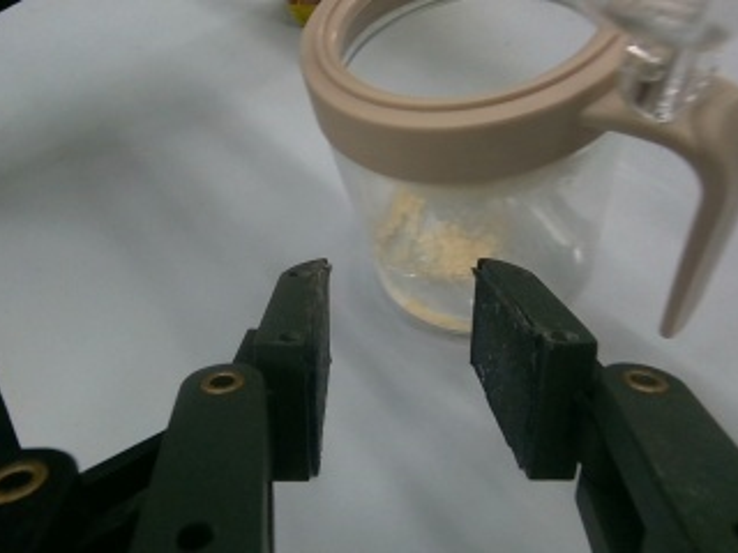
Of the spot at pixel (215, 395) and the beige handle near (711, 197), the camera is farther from the beige handle near (711, 197).
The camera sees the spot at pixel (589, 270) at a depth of 172mm.
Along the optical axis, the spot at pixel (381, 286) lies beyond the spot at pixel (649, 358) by 37mm.
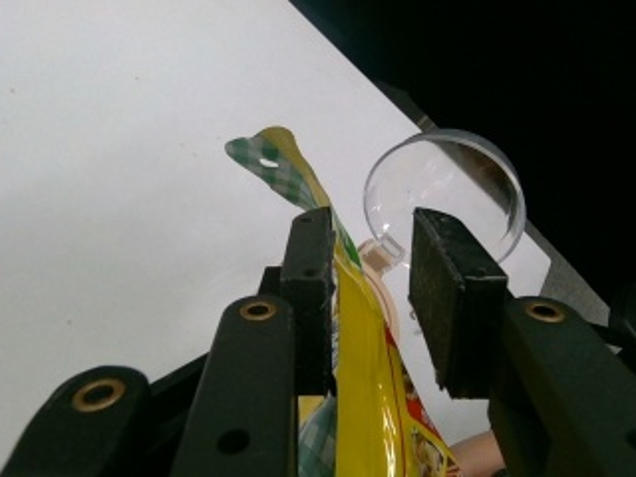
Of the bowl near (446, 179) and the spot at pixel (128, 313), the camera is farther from the spot at pixel (128, 313).
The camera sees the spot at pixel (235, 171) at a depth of 347mm.
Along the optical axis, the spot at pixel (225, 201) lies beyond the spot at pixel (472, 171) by 128mm.
